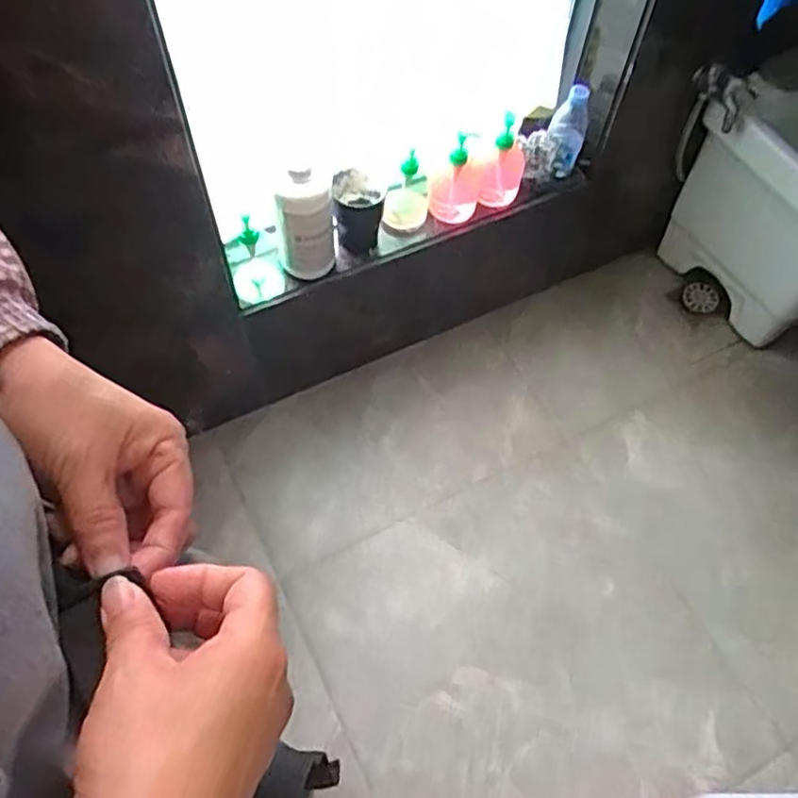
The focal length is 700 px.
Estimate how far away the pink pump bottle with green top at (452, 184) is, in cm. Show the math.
Endpoints: (460, 131), (459, 225)
Real size ~ 15.2 cm
Apparent size = sqrt((460 - 459)**2 + (225 - 131)**2) = 94 px
Distance from the camera = focal length * real size / apparent size = 700 * 15.2 / 94 = 113.2 cm
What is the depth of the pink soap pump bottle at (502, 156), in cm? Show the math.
Endpoints: (512, 111), (491, 208)
Real size ~ 16.2 cm
Apparent size = sqrt((512 - 491)**2 + (208 - 111)**2) = 99 px
Distance from the camera = focal length * real size / apparent size = 700 * 16.2 / 99 = 114.5 cm
